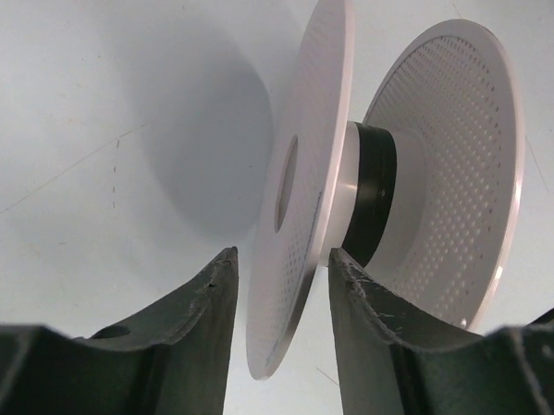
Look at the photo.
### How far away does the white spool at 438,169 sit from the point where this was shot? [m] No need to be exact.
about 0.17 m

### I'd like to know which is nearer the camera: point 395,111 or point 148,167.
point 395,111

### What is the depth value of point 308,214? [m] No need to be exact.
about 0.14 m

### Need depth of point 546,108 from the camera. [m] No need to be exact.
about 0.35 m

### Let me check the distance from the white spool at 438,169 to point 148,167. [m] No need to be exact.
about 0.22 m

### Estimate the real-world distance between point 442,357 and point 546,108. [m] No need to be exact.
about 0.39 m

